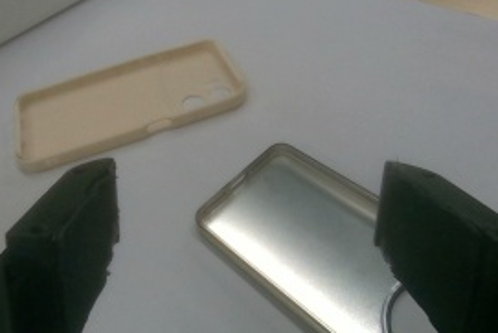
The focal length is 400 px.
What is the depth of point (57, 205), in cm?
7.6
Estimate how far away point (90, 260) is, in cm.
8.0
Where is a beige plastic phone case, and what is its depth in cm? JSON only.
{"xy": [158, 92], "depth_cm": 30.8}
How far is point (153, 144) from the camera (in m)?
0.275
